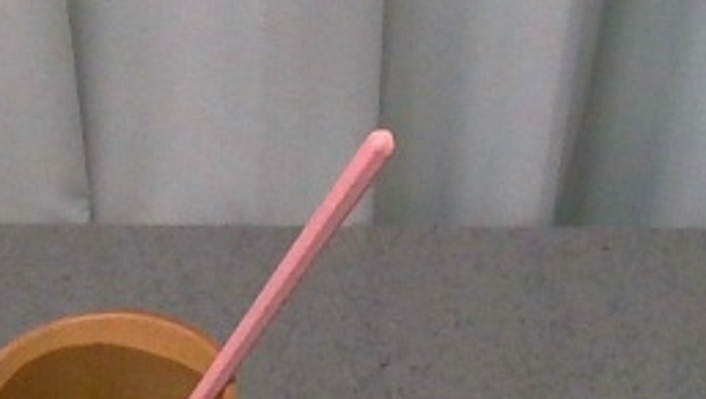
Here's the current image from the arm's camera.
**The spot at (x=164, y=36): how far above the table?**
~0.113 m

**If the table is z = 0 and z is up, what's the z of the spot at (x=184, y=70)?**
~0.093 m

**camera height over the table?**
~0.350 m

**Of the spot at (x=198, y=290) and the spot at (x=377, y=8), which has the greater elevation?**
the spot at (x=377, y=8)

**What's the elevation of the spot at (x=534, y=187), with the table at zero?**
~0.019 m

